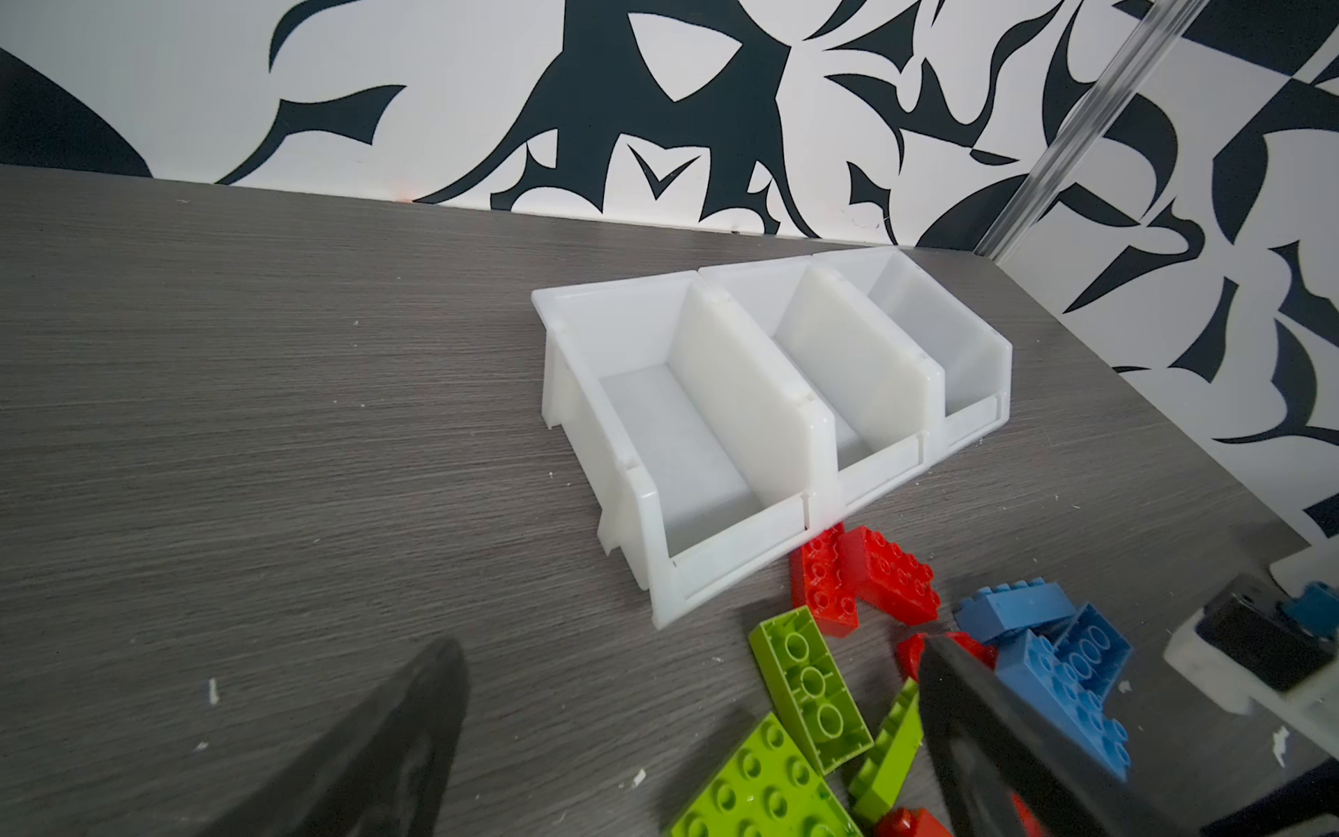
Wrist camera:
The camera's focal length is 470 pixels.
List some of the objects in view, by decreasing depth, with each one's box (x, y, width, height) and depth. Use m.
white plastic bin: [533, 248, 478, 379]; 0.337 m
blue toy brick: [1047, 603, 86, 101]; 0.285 m
blue toy brick: [955, 578, 120, 66]; 0.280 m
red toy brick: [837, 527, 104, 98]; 0.278 m
red toy brick: [791, 523, 67, 115]; 0.276 m
blue toy brick: [996, 630, 134, 151]; 0.259 m
green toy brick: [750, 606, 123, 170]; 0.239 m
green toy brick: [849, 679, 74, 145]; 0.206 m
green toy brick: [663, 713, 197, 124]; 0.202 m

